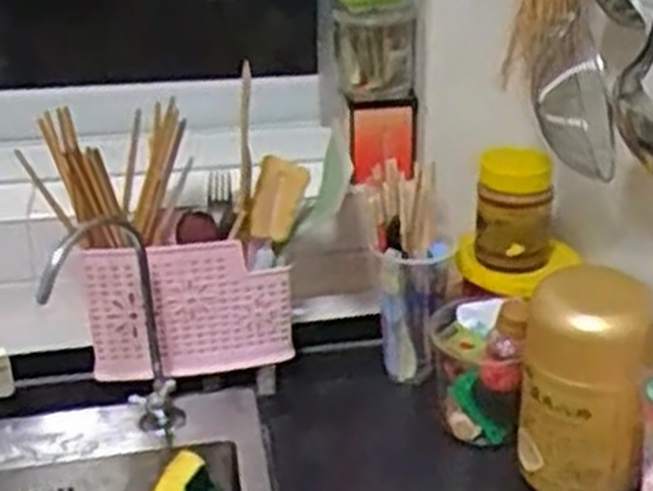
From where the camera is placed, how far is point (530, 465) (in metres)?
0.865

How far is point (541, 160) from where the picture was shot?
95.7cm

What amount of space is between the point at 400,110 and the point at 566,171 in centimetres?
17.4

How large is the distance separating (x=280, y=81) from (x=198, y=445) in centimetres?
38.2

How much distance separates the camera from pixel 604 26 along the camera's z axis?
0.907 metres

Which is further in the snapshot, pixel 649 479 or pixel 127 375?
pixel 127 375

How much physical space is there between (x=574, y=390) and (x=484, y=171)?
0.798ft

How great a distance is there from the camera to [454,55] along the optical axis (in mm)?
992

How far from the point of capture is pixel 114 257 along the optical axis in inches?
35.96

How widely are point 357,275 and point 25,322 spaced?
0.314 m

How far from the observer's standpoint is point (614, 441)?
812 millimetres

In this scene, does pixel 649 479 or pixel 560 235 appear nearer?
pixel 649 479

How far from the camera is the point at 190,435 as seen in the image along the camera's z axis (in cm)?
96.6

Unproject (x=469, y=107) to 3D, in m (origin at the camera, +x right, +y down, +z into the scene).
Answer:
(0.138, -0.133, 0.991)

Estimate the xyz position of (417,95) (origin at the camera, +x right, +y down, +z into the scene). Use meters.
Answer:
(0.089, -0.147, 1.009)

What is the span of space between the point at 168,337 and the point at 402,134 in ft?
0.950

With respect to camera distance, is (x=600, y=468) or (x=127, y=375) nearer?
(x=600, y=468)

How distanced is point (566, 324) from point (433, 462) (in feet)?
0.692

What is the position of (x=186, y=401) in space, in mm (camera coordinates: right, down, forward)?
(-125, 141, 983)

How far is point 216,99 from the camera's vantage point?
105.2 cm

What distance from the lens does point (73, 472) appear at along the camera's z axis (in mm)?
938
